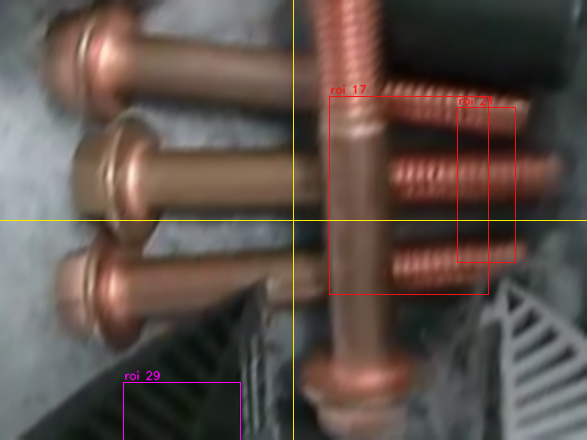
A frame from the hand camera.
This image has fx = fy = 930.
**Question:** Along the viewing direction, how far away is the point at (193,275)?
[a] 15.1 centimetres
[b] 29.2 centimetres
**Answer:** [a]

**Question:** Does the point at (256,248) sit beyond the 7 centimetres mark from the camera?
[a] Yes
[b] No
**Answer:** [a]

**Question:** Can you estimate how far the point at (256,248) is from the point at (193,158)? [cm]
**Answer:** 1.9 centimetres

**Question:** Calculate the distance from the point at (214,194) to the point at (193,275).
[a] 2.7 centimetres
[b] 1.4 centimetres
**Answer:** [b]

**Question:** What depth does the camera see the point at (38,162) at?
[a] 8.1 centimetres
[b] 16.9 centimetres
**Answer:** [b]

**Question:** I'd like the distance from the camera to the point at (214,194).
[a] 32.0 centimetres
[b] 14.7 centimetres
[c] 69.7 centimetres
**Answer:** [b]

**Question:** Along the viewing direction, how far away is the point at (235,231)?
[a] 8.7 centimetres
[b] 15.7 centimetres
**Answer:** [b]

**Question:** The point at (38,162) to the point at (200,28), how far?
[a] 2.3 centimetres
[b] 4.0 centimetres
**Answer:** [b]

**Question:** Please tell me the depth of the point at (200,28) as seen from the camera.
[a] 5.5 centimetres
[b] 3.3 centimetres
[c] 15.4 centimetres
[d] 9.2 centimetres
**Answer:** [c]

